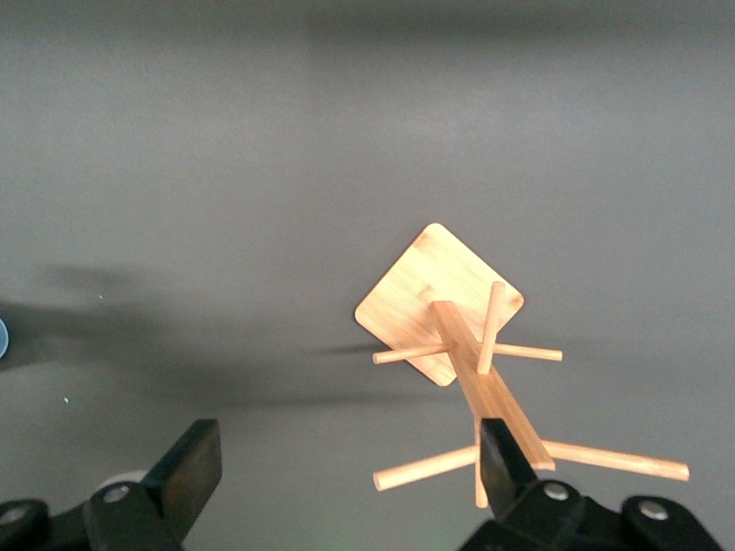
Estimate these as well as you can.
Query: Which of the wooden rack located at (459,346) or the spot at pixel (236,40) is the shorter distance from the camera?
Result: the wooden rack located at (459,346)
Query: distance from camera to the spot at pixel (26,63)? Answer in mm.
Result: about 512 mm
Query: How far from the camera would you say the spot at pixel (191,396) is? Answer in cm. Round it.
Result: about 59 cm
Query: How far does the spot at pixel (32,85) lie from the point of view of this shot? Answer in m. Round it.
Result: about 0.52 m
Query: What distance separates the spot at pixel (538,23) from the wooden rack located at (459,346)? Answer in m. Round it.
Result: about 0.39 m
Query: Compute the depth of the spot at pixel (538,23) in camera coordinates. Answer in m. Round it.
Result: about 0.51 m
